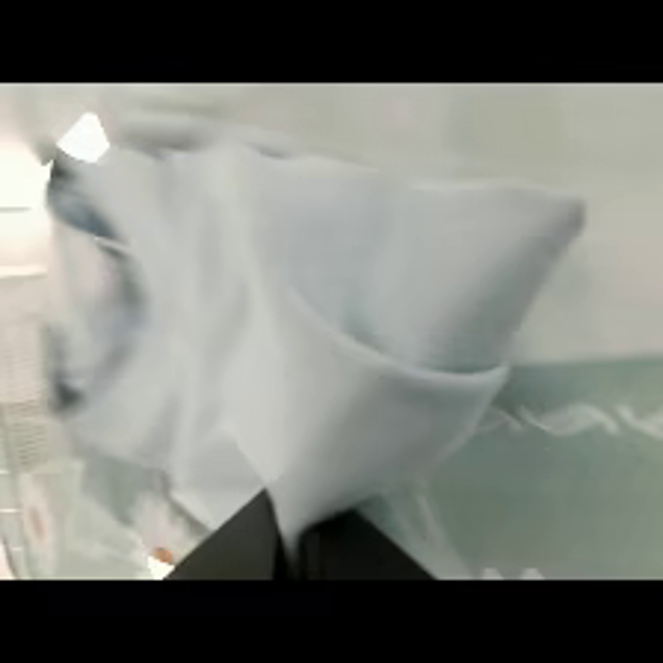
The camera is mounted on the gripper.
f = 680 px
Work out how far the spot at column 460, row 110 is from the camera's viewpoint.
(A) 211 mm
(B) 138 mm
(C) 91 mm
A
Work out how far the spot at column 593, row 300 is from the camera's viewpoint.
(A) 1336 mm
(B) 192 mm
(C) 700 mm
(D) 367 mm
B
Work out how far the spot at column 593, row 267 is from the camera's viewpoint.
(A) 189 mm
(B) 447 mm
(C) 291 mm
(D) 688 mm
A
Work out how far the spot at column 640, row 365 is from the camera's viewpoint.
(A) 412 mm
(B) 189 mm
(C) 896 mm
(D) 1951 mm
B
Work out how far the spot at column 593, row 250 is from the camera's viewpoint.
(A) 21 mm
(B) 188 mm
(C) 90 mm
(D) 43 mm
B
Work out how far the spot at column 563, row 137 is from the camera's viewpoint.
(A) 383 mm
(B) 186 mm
B
